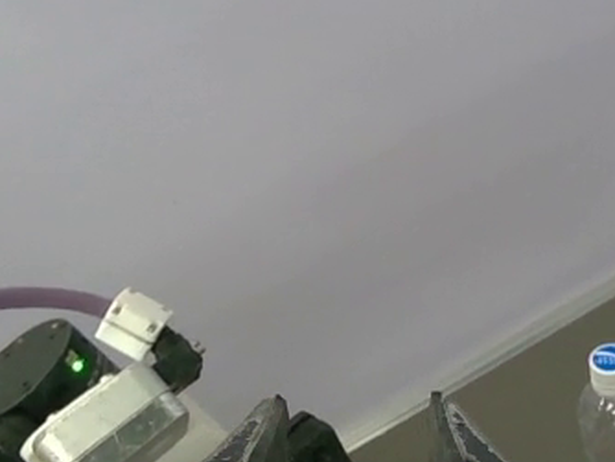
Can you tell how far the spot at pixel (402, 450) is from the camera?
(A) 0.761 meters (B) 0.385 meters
(A)
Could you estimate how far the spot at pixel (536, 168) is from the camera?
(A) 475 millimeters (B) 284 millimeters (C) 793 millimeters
(C)
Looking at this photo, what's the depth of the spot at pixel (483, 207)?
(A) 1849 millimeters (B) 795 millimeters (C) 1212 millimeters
(B)
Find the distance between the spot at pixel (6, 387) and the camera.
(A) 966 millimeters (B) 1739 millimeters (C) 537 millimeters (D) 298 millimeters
(D)
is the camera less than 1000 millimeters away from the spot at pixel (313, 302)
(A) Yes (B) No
(A)
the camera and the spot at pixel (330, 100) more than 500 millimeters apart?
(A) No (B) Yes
(B)
